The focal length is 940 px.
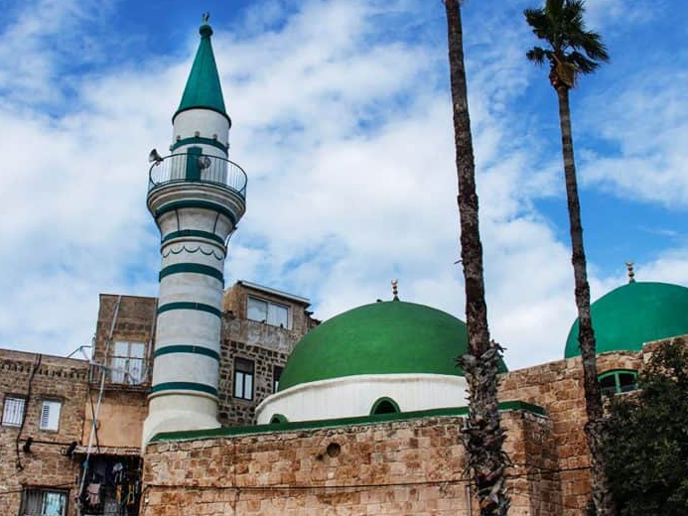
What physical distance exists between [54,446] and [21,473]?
3.14 ft

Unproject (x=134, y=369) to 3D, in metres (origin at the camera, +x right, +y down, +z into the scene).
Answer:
(-5.15, 2.74, 22.80)

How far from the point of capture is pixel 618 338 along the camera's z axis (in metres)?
16.9

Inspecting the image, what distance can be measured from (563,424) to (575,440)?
33cm

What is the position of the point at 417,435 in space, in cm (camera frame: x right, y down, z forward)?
(108, 262, 1392)

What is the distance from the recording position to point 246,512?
47.7ft

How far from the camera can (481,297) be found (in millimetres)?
10037

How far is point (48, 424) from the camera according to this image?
21.3 metres

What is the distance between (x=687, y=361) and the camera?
12.9 m

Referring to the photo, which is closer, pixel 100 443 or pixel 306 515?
pixel 306 515

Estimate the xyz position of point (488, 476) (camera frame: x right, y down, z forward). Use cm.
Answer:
(146, 221, 954)

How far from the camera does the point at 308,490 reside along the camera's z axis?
562 inches

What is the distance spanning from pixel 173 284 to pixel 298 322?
599cm

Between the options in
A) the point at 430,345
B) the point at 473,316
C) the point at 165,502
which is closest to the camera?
the point at 473,316

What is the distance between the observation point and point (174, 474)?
50.2 ft

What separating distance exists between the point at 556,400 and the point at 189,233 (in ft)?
32.7

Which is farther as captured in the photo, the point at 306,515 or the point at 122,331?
the point at 122,331

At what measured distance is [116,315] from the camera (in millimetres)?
23208

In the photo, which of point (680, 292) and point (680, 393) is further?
point (680, 292)

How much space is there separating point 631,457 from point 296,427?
501 centimetres

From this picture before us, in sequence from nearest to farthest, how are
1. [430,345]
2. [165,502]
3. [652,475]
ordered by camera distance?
1. [652,475]
2. [165,502]
3. [430,345]

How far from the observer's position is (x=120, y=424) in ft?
72.1

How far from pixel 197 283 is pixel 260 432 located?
657 centimetres
